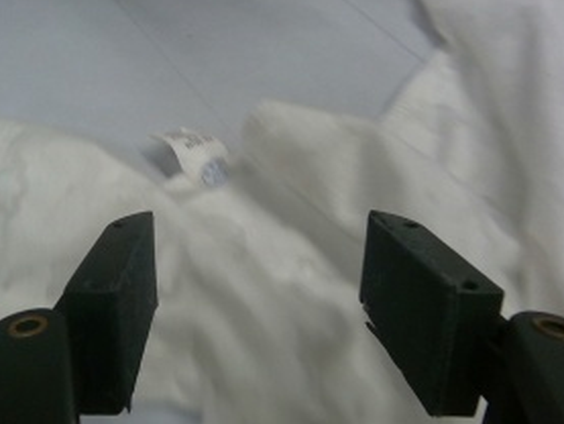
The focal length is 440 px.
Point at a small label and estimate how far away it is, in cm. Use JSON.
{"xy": [200, 149], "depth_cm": 17.2}
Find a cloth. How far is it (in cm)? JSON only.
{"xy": [503, 155], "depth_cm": 16.9}
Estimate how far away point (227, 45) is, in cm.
20.0
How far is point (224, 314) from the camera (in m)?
0.139
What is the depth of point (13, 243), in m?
0.152
